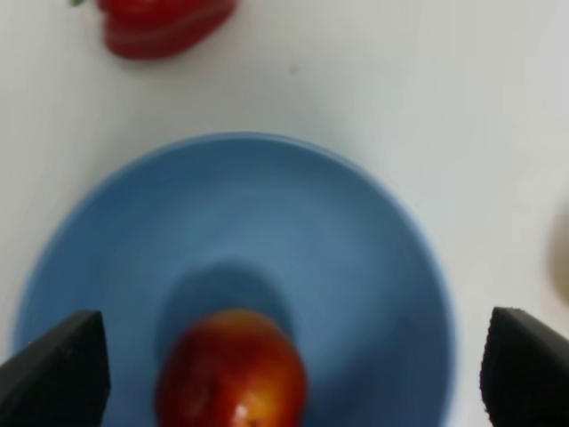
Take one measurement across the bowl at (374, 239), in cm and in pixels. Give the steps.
Actual size: about 18.8 cm
Edge pixels: (31, 279), (440, 279)
Apparent size = 440 - 31 = 409 px
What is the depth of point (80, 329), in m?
0.106
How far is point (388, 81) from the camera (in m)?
0.335
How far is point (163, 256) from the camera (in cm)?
30.8
